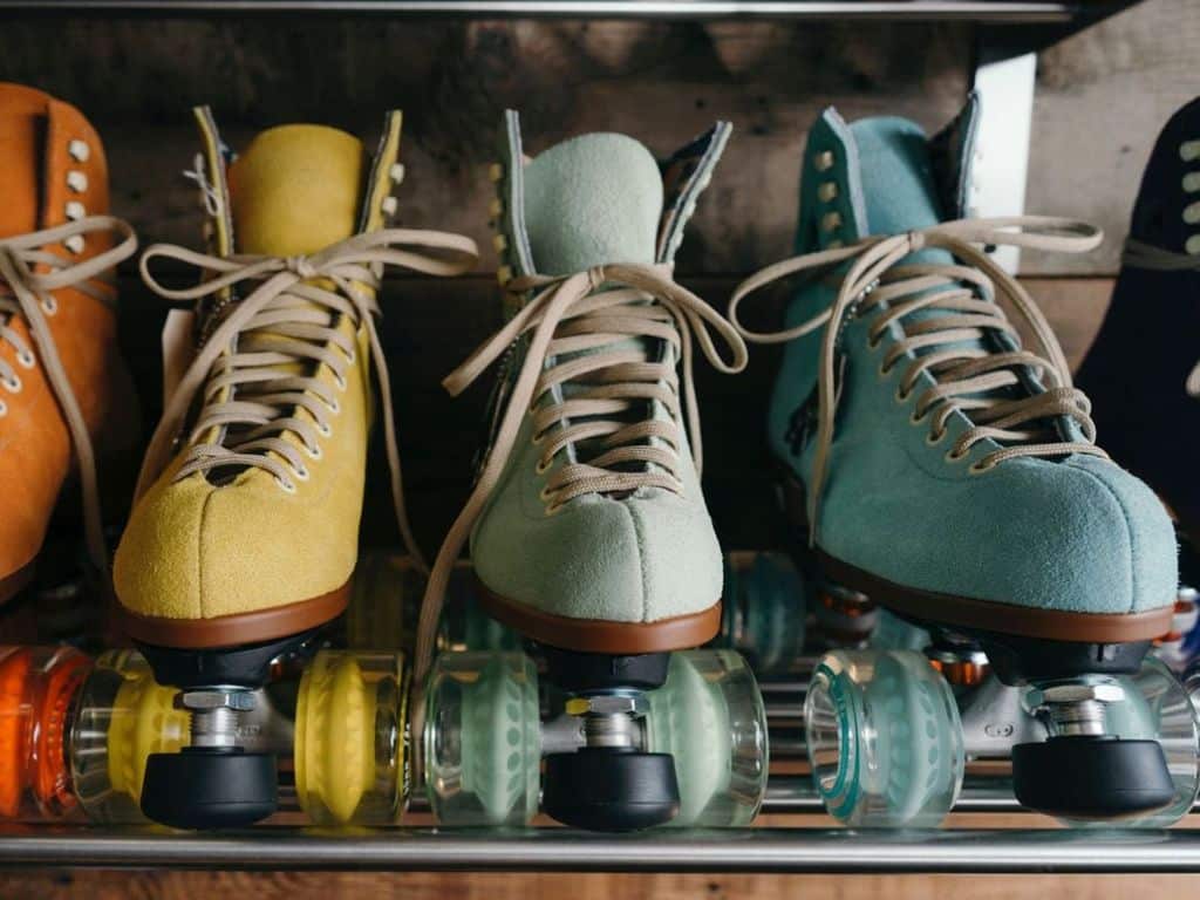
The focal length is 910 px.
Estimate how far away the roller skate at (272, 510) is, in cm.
43.2
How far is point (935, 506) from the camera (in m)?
0.429
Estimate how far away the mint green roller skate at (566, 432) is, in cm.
42.2
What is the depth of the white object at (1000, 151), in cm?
63.8
